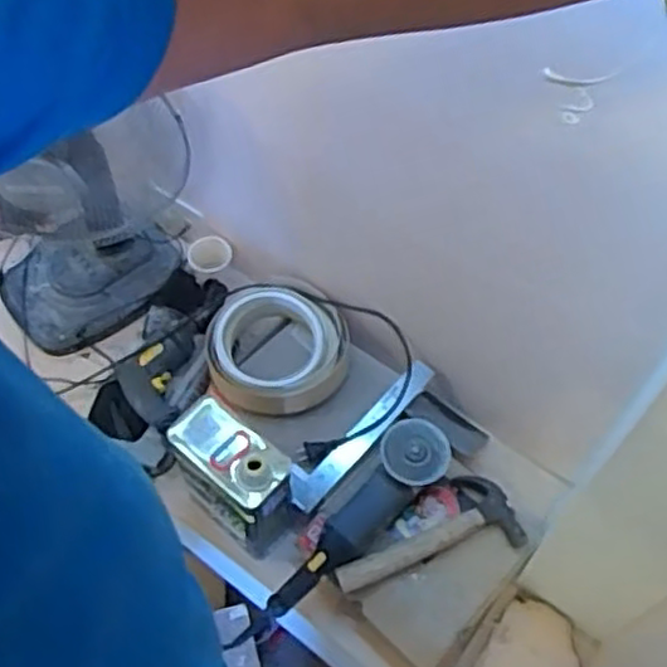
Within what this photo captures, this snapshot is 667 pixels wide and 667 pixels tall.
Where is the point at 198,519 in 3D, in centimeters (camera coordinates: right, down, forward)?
(-20.6, 28.2, 126.1)

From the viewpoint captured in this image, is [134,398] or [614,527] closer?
[614,527]

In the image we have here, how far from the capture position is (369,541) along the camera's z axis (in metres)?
1.179

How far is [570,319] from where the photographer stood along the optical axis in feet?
3.609

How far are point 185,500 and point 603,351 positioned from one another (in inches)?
25.19

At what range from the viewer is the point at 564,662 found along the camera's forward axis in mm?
1193

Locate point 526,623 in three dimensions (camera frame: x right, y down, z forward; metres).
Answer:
(0.274, 0.413, 1.218)

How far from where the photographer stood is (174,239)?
1485 mm

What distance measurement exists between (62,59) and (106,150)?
103.9cm

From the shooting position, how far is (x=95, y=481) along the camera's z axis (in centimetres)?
37.7

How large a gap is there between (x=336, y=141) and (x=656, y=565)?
0.710m

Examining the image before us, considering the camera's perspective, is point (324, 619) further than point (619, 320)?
Yes

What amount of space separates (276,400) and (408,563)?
1.004 feet

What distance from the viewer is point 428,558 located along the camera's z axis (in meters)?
1.201

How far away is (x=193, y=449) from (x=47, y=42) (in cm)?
91.2

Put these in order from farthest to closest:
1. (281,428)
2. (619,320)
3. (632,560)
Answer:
(281,428)
(632,560)
(619,320)

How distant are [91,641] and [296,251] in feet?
3.328

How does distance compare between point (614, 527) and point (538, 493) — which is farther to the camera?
point (538, 493)

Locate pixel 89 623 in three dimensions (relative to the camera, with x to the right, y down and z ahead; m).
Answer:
(-0.095, 0.113, 0.322)

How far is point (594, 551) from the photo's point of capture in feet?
3.913

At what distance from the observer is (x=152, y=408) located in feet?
4.358

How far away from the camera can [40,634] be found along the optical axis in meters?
0.283

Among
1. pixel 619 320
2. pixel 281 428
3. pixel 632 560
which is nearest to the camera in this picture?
pixel 619 320
